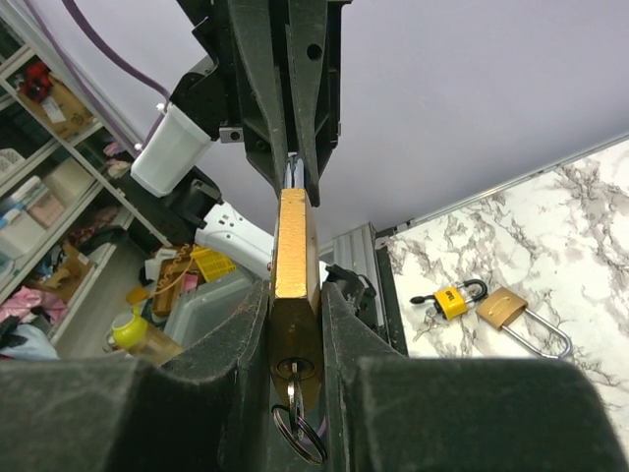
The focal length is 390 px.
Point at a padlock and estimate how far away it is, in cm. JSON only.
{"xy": [450, 305], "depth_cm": 57.5}
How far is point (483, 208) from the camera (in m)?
0.72
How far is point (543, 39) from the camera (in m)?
0.61
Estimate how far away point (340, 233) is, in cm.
89.2
